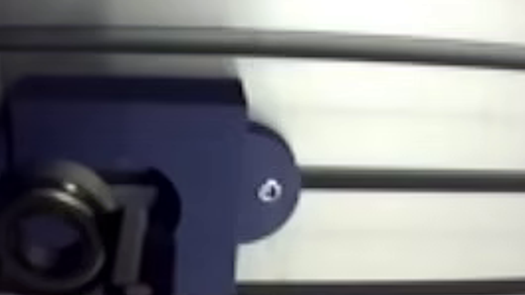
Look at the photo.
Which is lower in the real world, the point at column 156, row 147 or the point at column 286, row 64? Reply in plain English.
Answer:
The point at column 286, row 64 is lower.
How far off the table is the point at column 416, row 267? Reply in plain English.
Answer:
Its height is 0.0 cm.
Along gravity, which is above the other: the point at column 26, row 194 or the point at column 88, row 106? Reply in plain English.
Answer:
It's the point at column 26, row 194.
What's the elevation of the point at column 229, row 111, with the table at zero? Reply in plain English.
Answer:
It's 2.5 cm up.
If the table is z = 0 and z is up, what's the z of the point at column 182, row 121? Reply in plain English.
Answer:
It's 2.5 cm up.
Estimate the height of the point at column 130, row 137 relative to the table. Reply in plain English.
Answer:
It's 2.5 cm up.
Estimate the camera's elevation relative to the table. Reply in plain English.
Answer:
It's 24.4 cm up.
